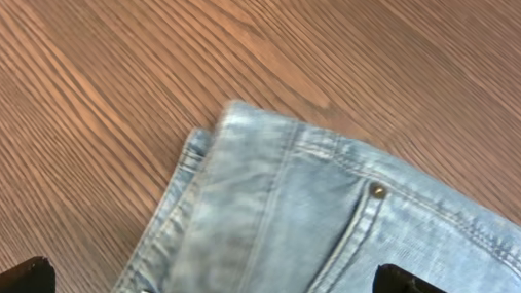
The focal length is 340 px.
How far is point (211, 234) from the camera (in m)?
0.23
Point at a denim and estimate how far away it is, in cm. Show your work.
Location: (293, 209)
Opposite edges: (149, 223), (513, 223)
Apparent size = 513 − 149 = 364 px
Actual size ≈ 24.8 cm
Distance from the camera = focal length × actual size / apparent size = 340 × 24.8 / 364 = 23.2 cm
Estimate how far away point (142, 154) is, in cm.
23.9
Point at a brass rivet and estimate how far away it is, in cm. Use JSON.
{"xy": [377, 190], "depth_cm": 23.1}
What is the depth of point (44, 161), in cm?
23.9
